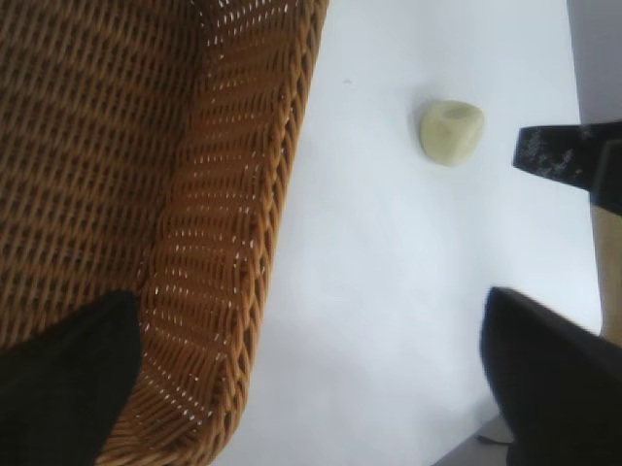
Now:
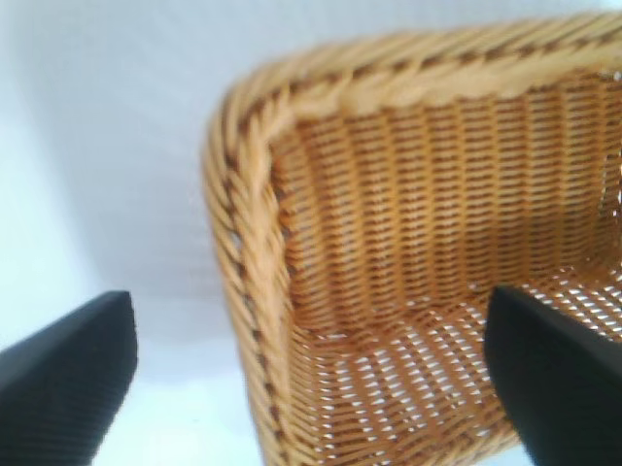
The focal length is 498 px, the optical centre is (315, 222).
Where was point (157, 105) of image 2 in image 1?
out of view
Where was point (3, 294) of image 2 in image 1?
out of view
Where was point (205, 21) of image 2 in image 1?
out of view
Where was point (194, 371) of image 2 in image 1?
out of view
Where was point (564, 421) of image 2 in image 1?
on the gripper
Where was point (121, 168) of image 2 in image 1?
out of view
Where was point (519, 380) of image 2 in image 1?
on the gripper
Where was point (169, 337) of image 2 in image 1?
out of view
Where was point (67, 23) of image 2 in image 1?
out of view
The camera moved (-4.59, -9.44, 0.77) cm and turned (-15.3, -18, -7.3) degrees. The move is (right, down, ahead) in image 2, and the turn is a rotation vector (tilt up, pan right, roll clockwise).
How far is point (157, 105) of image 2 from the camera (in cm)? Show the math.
Match in image 1: out of view, so can't triangulate
Estimated depth ≈ 23.8 cm
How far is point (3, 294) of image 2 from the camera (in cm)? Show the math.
Match in image 1: out of view, so can't triangulate
Estimated depth ≈ 24.5 cm
